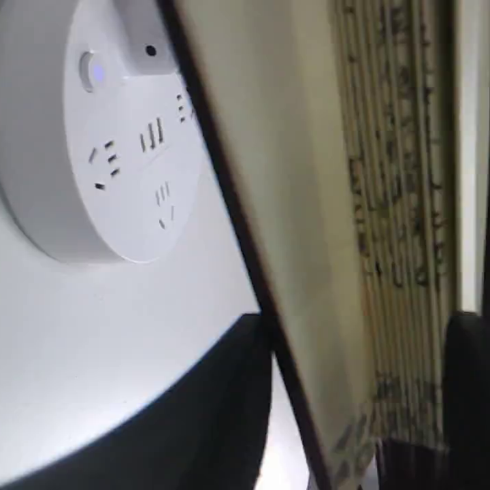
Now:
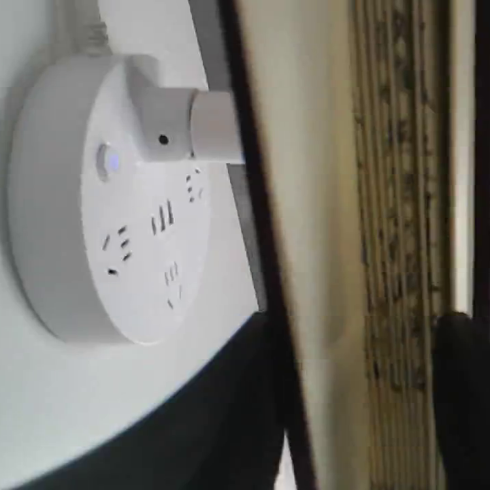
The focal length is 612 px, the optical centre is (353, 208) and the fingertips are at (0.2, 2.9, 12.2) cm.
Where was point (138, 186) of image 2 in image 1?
[126, 100]
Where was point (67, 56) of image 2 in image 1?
out of view
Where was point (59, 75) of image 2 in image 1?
out of view
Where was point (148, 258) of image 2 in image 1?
[137, 176]
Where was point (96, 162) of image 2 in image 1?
[80, 71]
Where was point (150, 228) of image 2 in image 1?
[138, 145]
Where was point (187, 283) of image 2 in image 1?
[179, 205]
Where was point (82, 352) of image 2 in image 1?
[74, 270]
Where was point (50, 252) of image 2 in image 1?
[33, 164]
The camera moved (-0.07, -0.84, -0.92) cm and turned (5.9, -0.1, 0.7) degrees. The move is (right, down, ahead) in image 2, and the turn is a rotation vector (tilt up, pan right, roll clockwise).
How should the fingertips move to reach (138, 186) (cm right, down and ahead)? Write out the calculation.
In image 1: (126, 100)
Lens distortion: small
With the camera's turn undone = (126, 100) rotated by (-5.9, 0.1, -0.7) degrees = (129, 167)
Shift in y = 167 - 186 = -19 px
Pixels from centre = 167 - 208 = -41 px
Depth = (focal length * move down - pixels from centre * move ahead) / shift = (612 * (-0.84) - (-41) * (-0.92)) / (-19) = (-514.08 - 37.72) / (-19) = -551.8 / (-19) = 29.0 cm
Right of the camera = (x - centre x) * depth / focal length = (138 - 353) * 29.0 / 612 = -10.2 cm
Down from the camera = (y - centre y) * depth / focal length = (186 - 208) * 29.0 / 612 = -1.0 cm
Offset = (right, down, depth) - fingertips = (-10.2, -1.0, 29.0) - (0.2, 2.9, 12.2) = (-10.4, -3.9, 16.8) cm
Is that point where the fingertips would close? no
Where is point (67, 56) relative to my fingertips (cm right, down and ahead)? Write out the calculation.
In image 1: out of view, so can't triangulate
Depth ≈ 28.3 cm
Right of the camera = (x - centre x) * depth / focal length = (67 - 353) * 28.3 / 612 = -13.2 cm
Down from the camera = (y - centre y) * depth / focal length = (56 - 208) * 28.3 / 612 = -7.0 cm
Offset = (right, down, depth) - fingertips = (-13.2, -7.0, 28.3) - (0.2, 2.9, 12.2) = (-13.4, -9.9, 16.1) cm
Is that point where the fingertips would close? no
